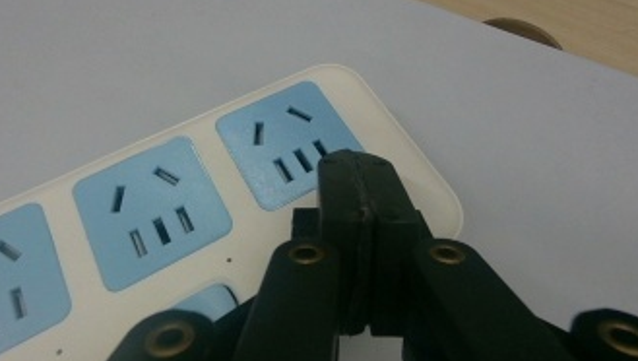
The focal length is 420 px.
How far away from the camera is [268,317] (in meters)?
0.06

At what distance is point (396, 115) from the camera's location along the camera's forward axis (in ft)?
0.54

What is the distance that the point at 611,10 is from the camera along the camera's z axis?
0.732ft

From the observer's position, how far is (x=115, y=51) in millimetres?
174

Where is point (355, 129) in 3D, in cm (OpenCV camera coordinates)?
(1.1, -1.5, 12.4)

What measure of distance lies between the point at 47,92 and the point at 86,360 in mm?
117

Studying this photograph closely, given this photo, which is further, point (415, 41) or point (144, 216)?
point (415, 41)

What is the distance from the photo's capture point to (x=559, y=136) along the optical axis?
16.1 cm

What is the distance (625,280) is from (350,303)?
0.359ft

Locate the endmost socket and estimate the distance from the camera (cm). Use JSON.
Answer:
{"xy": [291, 142], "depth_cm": 12.0}

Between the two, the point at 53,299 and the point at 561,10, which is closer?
the point at 53,299

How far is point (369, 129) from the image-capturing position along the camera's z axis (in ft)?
0.41

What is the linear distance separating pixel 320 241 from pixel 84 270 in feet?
0.21

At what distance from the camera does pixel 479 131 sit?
16.1 centimetres

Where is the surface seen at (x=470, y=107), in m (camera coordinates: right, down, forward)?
(0.060, -0.029, 0.166)

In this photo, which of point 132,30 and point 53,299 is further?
point 132,30

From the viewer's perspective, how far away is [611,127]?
0.16m

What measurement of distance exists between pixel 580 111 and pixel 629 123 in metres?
0.02
